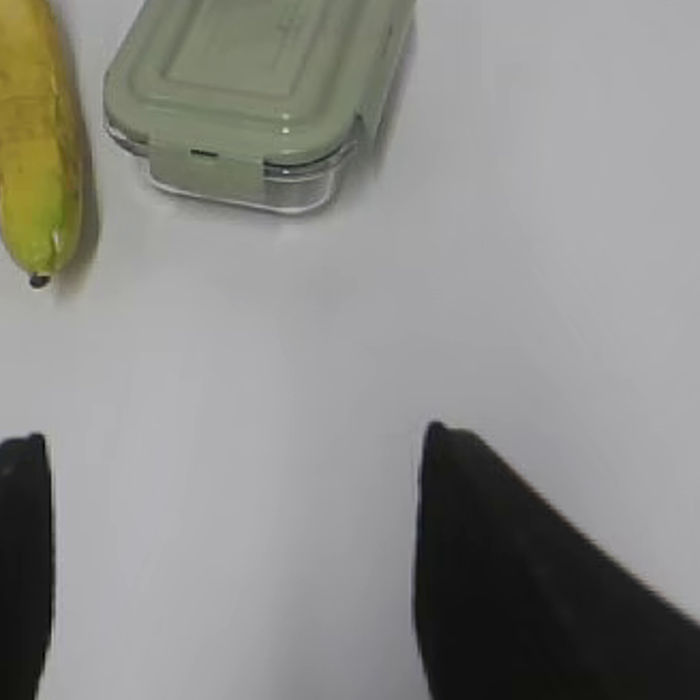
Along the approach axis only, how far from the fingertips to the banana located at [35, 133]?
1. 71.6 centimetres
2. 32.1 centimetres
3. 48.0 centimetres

2

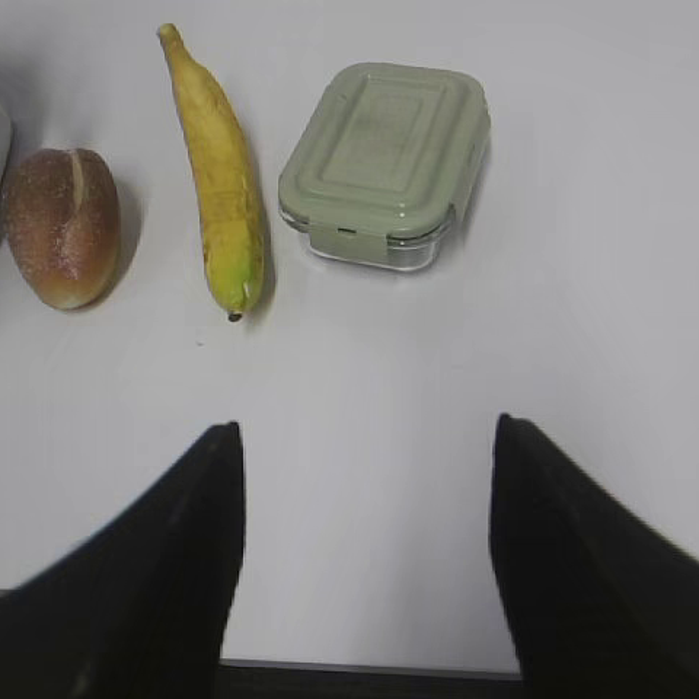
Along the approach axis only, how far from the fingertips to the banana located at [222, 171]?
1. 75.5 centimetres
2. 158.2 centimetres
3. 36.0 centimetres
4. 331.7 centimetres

3

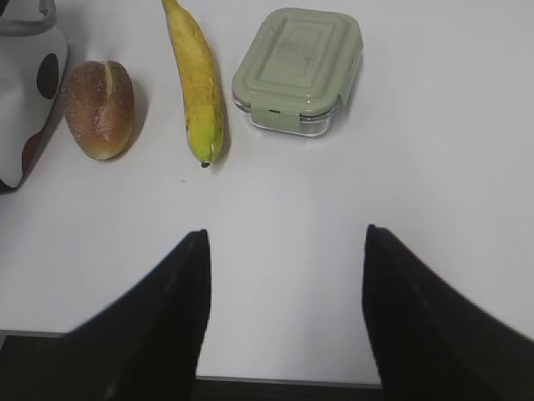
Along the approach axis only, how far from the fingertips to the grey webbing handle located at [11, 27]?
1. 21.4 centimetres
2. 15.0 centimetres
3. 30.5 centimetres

3

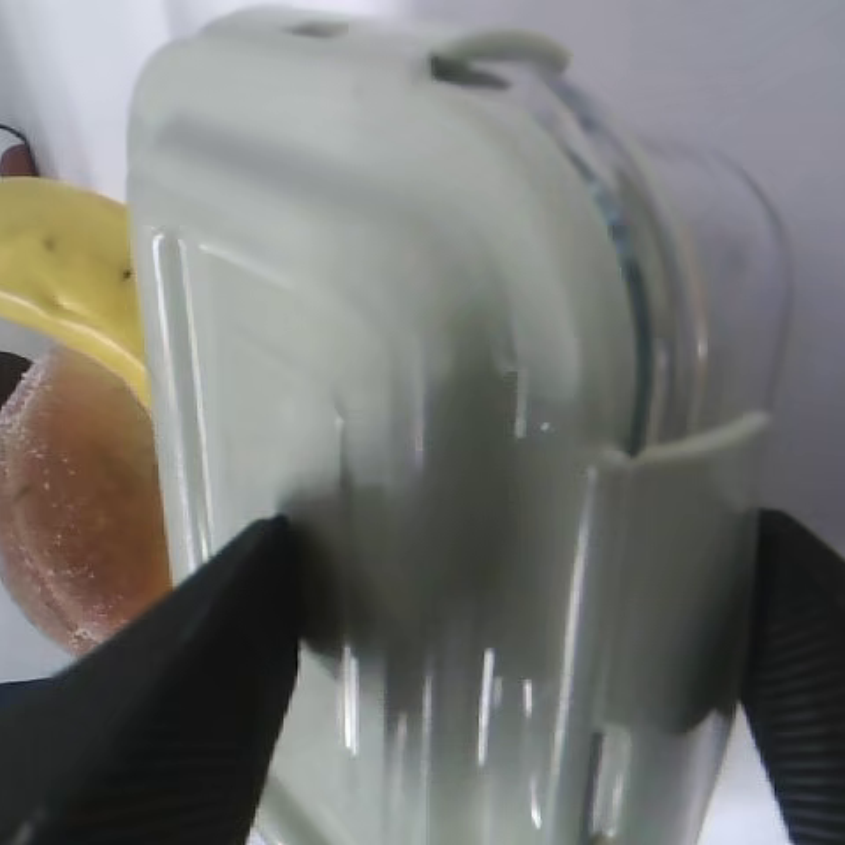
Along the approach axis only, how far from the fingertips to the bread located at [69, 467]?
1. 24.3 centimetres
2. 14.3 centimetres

2

